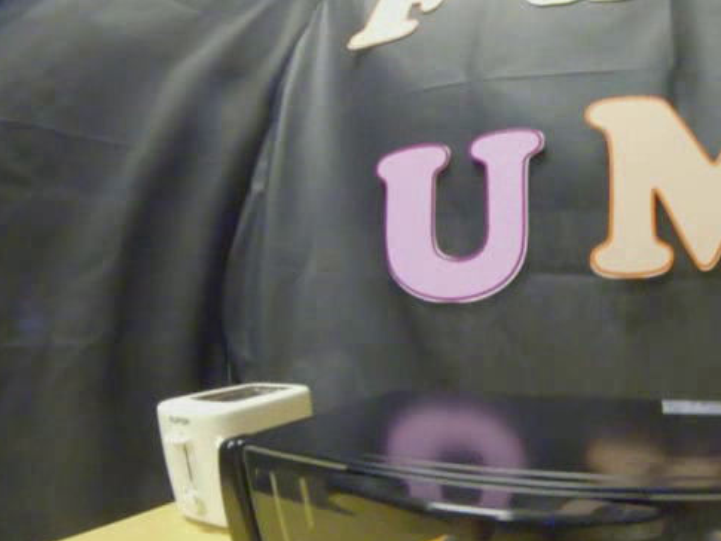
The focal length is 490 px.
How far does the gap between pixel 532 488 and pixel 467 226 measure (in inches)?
25.34

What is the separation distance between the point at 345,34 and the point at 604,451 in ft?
3.787

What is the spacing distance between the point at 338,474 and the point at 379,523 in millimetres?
32

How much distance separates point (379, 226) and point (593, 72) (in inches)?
18.62

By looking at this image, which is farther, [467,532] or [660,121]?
[660,121]

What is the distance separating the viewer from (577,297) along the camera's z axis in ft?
2.104

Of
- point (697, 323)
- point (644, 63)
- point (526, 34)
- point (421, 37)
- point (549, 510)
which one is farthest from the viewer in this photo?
point (421, 37)

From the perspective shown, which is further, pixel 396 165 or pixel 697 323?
pixel 396 165

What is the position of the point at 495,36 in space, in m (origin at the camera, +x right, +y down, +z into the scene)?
(0.193, -0.518, 0.815)

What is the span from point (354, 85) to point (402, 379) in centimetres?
69.9

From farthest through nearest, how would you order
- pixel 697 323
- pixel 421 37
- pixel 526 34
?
1. pixel 421 37
2. pixel 526 34
3. pixel 697 323

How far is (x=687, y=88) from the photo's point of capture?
1.911 feet

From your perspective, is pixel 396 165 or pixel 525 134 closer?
pixel 525 134

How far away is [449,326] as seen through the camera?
77.2 cm

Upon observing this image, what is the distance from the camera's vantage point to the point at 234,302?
3.392 ft

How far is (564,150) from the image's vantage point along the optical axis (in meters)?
0.682

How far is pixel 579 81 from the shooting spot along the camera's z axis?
69.1 cm

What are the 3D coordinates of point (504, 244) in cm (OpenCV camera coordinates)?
(21.8, -4.7, 72.3)

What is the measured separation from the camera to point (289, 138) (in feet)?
3.422

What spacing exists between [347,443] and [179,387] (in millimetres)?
814

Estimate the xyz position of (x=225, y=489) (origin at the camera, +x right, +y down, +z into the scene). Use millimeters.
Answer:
(-94, 135, 258)

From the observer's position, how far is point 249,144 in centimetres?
106.5

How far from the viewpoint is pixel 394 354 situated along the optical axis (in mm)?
839
